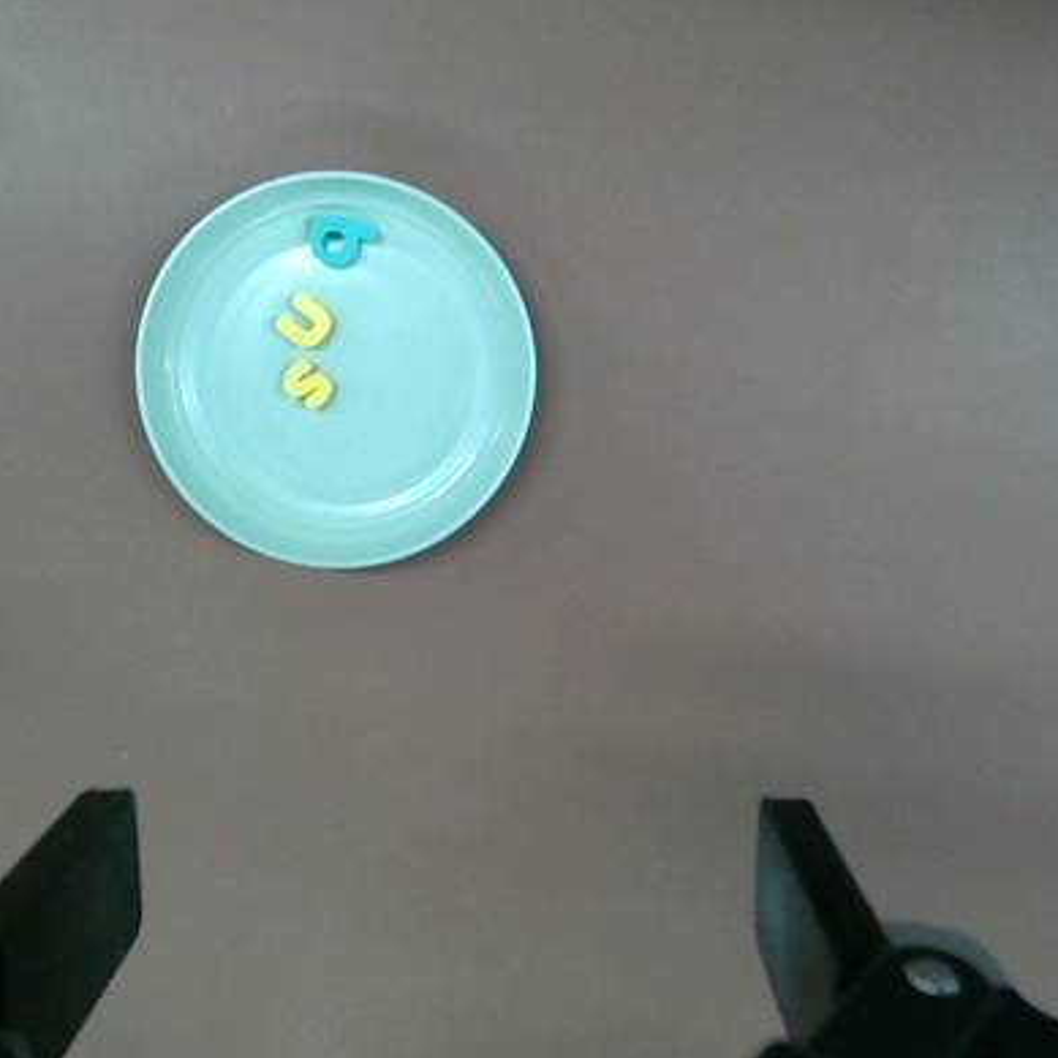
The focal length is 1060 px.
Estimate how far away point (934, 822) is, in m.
0.588
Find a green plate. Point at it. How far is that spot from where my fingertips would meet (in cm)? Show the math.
Where the fingertips would meet: pixel (457, 820), depth ≈ 16.4 cm
Green plate: pixel (414, 433), depth ≈ 55.0 cm
Forward = object depth − fingertip depth = 55.0 − 16.4 = 38.6 cm
Right of the fingertips ≈ -4.7 cm
Down from the fingertips ≈ -6.1 cm
Distance = √(forward² + right² + down²) = √(38.6² + (-4.7)² + (-6.1)²) = 39.4 cm
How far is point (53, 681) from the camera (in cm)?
55.9
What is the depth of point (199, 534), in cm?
55.5
